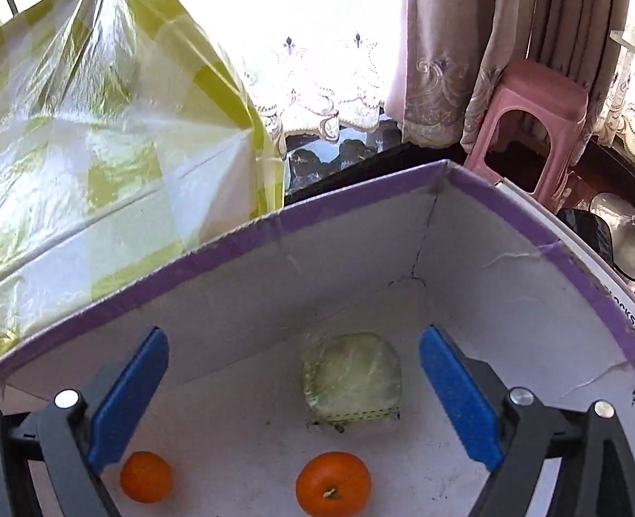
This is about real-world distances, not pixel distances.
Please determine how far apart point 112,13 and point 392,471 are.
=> approx 16.7 inches
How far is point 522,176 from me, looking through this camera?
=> Depth: 40.5 inches.
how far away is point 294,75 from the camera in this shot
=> Around 33.8 inches.
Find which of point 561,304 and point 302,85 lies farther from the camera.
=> Farther: point 302,85
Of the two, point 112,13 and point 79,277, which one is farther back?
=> Point 112,13, by depth.
